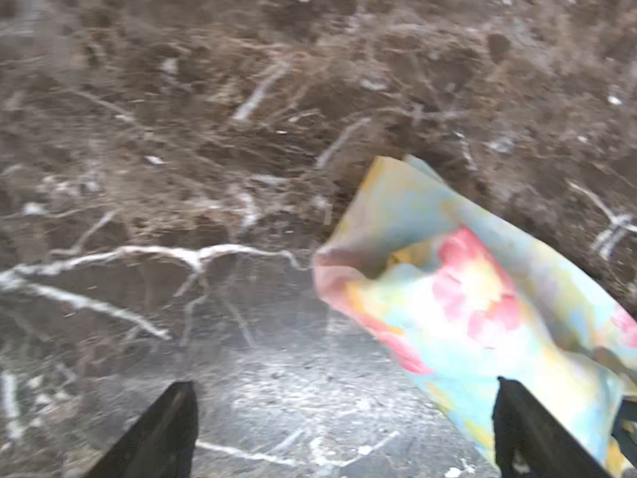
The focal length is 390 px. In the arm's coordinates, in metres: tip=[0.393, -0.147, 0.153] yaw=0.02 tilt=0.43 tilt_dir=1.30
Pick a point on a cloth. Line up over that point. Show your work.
Cloth: at (478, 306)
Going straight down, the gripper lands at: (315, 267)
Offset right in the image ≈ 0.065 m
Offset up in the image ≈ -0.002 m
Image right, in the arm's axes = (cos(yaw), sin(yaw)) = (cos(0.02), sin(0.02)) = (1.000, 0.020)
Image up, in the arm's axes = (-sin(yaw), cos(yaw)) = (-0.020, 1.000)
Move = offset right * image right + offset up * image up = 0.065 * (1.000, 0.020) + (-0.002) * (-0.020, 1.000) = (0.065, -0.001) m
Goal = tip + move = (0.393, -0.147) + (0.065, -0.001) = (0.458, -0.148) m
Length of the move = sqrt(0.065^2 + (-0.001)^2) = 0.065 m
Already lined up (within 0.02 m)? 0.065 >= 0.02, so no
